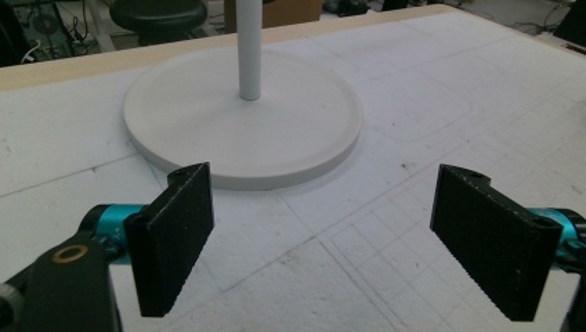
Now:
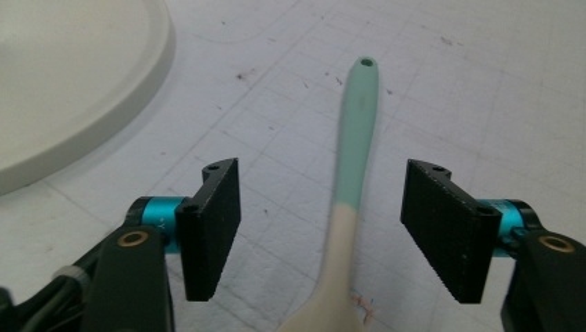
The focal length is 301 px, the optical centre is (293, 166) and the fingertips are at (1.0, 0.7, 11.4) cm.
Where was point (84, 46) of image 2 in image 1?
[307, 116]
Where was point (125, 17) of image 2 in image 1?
[333, 104]
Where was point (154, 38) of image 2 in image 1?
[352, 123]
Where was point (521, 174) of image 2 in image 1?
out of view
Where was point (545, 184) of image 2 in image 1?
out of view
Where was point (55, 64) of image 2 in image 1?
[290, 122]
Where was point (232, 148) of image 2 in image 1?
[395, 213]
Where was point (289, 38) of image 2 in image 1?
[441, 149]
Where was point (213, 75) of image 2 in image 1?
[385, 158]
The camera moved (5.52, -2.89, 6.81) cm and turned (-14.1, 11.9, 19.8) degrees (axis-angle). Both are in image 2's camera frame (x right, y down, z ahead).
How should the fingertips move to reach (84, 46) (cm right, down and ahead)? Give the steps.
Match in image 1: (307, 116)
Lens distortion: small
With the camera's turn undone = (307, 116) rotated by (14.1, -11.9, -19.8) degrees = (210, 44)
Shift in x = 210 − 84 = 126 px
Pixels from centre = 210 − 293 = -83 px
Depth = (focal length × move right − pixels from centre × move ahead) / shift = (301 × 5.52 − (-83) × 6.81) / 126 = (1661.52 − (-565.23)) / 126 = 2226.75 / 126 = 17.7 cm
Right of the camera = (x − centre x) × depth / focal length = (84 − 293) × 17.7 / 301 = -12.3 cm
Down from the camera = (y − centre y) × depth / focal length = (46 − 166) × 17.7 / 301 = -7.1 cm
Offset = (right, down, depth) − fingertips = (-12.3, -7.1, 17.7) − (1.0, 0.7, 11.4) = (-13.3, -7.8, 6.3) cm
If I closed now, would that point be between the fingertips? no
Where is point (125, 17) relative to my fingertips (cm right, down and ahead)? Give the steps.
Match in image 1: (333, 104)
Lens distortion: small
With the camera's turn undone = (333, 104) rotated by (14.1, -11.9, -19.8) degrees = (233, 22)
Shift in x = 233 − 125 = 108 px
Pixels from centre = 233 − 293 = -60 px
Depth = (focal length × move right − pixels from centre × move ahead) / shift = (301 × 5.52 − (-60) × 6.81) / 108 = (1661.52 − (-408.6)) / 108 = 2070.12 / 108 = 19.2 cm
Right of the camera ≈ -10.9 cm
Down from the camera ≈ -9.6 cm
Offset = (right, down, depth) − fingertips = (-10.9, -9.6, 19.2) − (1.0, 0.7, 11.4) = (-11.9, -10.3, 7.8) cm
If I closed now, would that point be between the fingertips? no
